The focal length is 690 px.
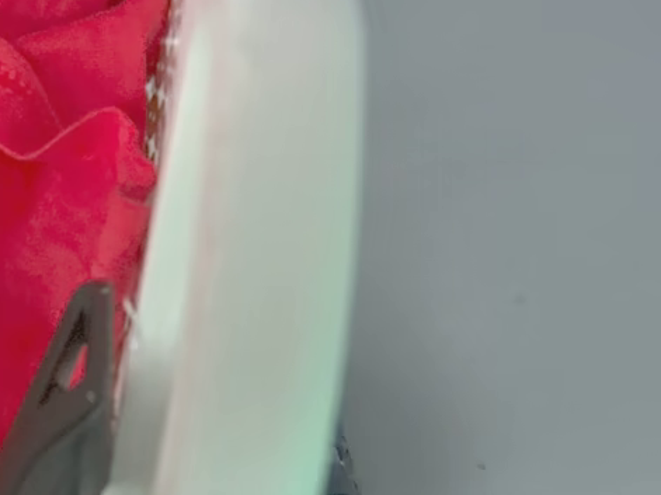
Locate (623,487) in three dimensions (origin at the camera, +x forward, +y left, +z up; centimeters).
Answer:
(56.8, -20.5, -17.4)

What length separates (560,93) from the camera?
470 mm

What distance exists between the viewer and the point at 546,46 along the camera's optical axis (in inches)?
18.07

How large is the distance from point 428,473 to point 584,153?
247mm

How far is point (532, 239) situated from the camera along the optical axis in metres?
0.50

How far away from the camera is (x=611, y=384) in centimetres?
54.0

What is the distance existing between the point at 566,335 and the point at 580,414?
63mm

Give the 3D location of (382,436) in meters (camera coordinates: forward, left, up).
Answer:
(0.533, -0.035, -0.138)

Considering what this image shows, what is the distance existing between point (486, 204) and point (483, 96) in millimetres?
68

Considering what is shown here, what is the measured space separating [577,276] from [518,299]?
0.04 m

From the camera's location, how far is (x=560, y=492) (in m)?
0.56

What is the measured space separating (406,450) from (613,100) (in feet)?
0.88

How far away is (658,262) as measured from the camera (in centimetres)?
51.4

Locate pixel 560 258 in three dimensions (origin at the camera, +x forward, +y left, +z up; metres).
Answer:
(0.505, -0.143, -0.007)

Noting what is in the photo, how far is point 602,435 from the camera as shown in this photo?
552 millimetres

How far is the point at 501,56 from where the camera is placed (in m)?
0.46

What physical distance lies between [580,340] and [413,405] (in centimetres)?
11.7

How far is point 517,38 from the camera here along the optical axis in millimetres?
454
